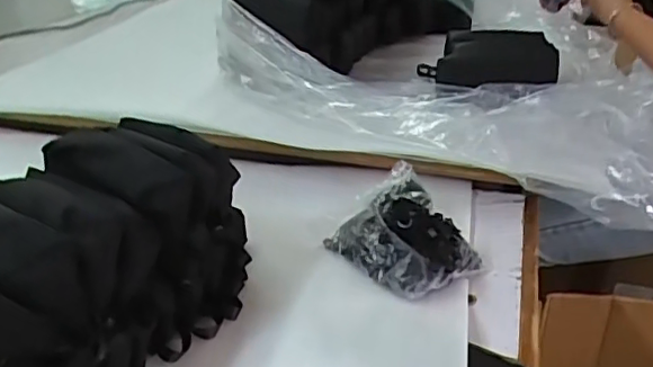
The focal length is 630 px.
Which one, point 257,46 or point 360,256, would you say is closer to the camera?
point 360,256

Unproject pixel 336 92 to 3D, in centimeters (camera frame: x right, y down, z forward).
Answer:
(1.4, -13.4, 92.6)

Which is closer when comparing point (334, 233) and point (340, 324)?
point (340, 324)

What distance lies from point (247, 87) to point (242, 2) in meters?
0.153

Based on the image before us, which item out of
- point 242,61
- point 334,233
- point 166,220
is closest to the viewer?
point 166,220

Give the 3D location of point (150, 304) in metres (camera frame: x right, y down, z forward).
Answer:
(-0.166, 0.114, 0.591)

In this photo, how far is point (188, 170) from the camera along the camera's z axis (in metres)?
0.589

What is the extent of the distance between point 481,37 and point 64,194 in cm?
73.5

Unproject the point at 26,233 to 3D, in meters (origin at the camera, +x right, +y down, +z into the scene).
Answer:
(-0.230, 0.038, 0.481)

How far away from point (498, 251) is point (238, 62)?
59.7 centimetres

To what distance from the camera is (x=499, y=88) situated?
2.956 ft

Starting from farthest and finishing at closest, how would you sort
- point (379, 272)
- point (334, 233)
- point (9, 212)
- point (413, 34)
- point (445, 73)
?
point (413, 34) → point (445, 73) → point (334, 233) → point (379, 272) → point (9, 212)

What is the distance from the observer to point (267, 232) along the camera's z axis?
75.0 cm

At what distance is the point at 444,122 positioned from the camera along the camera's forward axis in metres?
0.838

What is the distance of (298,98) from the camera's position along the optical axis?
3.168ft

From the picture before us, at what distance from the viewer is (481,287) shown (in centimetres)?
69.5

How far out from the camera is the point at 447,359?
577mm

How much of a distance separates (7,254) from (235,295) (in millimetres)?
236

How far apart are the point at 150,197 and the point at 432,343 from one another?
29.7cm

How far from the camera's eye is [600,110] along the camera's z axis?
0.831 meters

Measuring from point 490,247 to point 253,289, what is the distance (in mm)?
289

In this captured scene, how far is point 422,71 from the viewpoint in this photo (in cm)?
116.0
